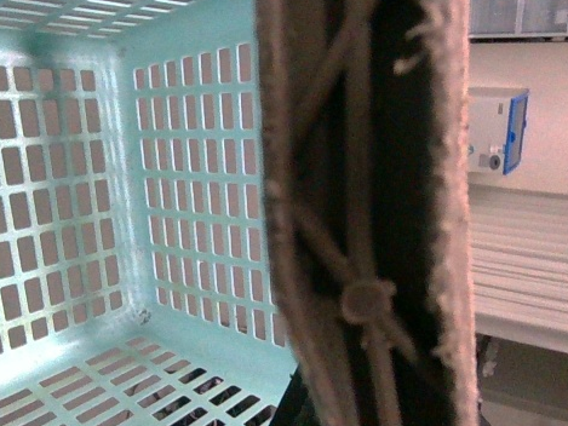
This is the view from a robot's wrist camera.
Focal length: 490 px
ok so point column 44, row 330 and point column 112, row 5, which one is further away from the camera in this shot Point column 44, row 330 is further.
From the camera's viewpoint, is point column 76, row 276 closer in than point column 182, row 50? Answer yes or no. no
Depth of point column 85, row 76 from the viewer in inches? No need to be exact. 12 inches or so.
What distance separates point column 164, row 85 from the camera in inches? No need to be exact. Close to 12 inches.
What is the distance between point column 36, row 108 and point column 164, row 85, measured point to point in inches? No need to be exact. Approximately 3 inches.
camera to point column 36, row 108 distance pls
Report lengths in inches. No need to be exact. Approximately 11 inches.
